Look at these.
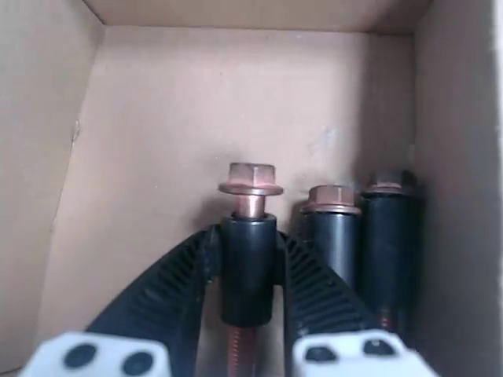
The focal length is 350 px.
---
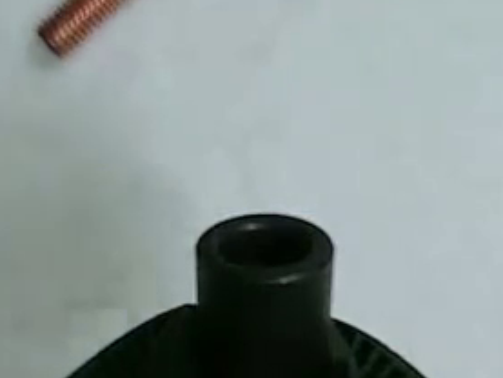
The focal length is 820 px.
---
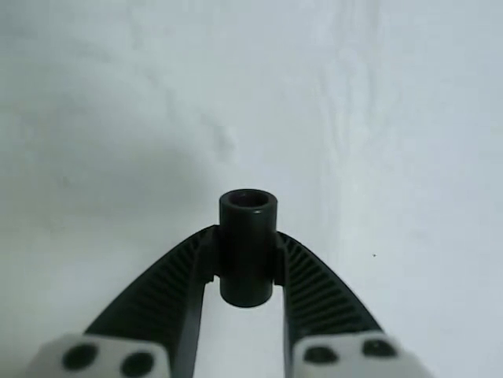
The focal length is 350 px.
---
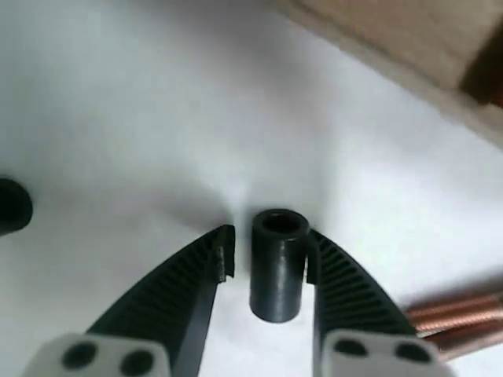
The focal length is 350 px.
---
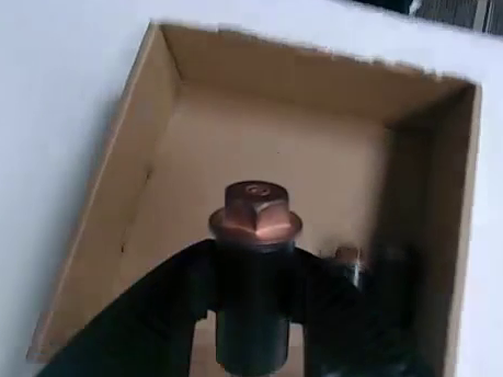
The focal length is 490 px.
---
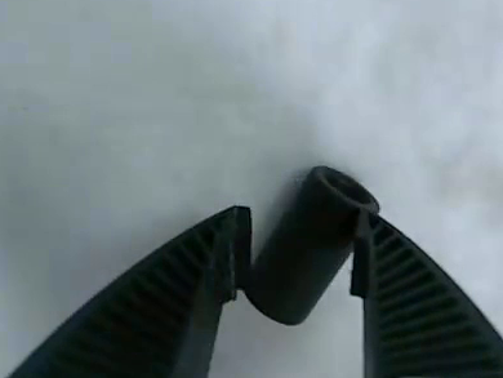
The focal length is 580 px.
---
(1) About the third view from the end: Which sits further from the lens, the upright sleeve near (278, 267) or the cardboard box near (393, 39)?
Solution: upright sleeve
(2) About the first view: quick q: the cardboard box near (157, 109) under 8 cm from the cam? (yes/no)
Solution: no
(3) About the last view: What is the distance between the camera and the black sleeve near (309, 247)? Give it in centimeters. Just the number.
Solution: 12.7
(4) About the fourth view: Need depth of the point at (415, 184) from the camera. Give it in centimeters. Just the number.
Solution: 10.0
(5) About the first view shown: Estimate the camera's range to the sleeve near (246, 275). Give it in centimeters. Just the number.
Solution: 11.3
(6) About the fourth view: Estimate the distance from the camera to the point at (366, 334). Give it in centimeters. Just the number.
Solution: 7.8
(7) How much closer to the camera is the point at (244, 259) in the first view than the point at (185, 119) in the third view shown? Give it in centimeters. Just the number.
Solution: 5.2
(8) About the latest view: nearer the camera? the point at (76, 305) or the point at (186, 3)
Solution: point at (186, 3)
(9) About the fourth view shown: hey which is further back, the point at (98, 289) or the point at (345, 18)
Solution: point at (98, 289)
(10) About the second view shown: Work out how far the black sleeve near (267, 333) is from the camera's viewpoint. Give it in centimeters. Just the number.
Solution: 11.5
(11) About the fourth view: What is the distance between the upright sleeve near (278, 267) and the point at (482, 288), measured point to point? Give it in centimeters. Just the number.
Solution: 6.9
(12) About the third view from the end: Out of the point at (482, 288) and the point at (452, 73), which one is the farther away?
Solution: point at (482, 288)
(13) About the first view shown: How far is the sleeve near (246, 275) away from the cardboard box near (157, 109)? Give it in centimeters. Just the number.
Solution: 8.4
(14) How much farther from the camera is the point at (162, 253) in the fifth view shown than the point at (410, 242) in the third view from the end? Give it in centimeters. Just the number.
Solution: 13.6
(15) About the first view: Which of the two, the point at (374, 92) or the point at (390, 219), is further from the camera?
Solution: point at (374, 92)
